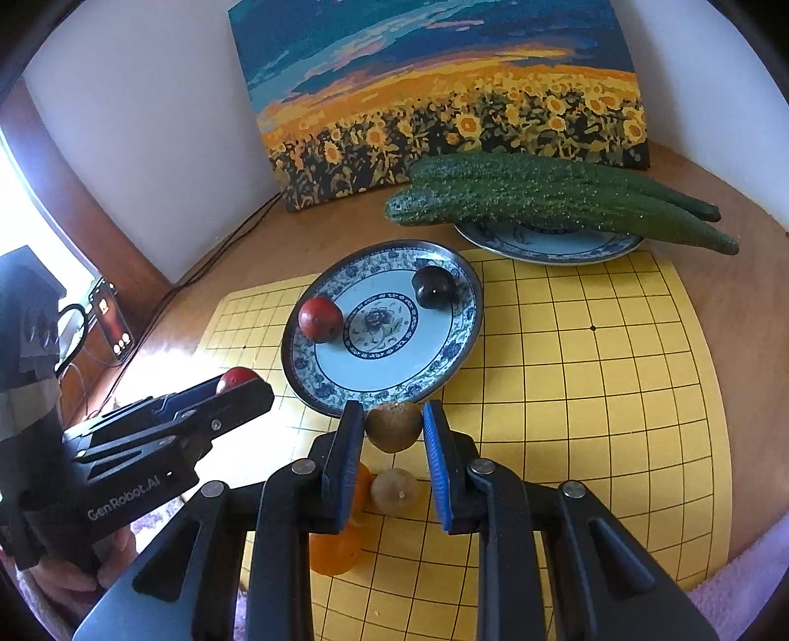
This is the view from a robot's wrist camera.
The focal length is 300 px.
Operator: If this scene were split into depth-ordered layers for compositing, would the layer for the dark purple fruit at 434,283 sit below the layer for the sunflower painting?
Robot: No.
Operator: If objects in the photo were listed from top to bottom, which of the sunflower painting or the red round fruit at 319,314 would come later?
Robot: The red round fruit.
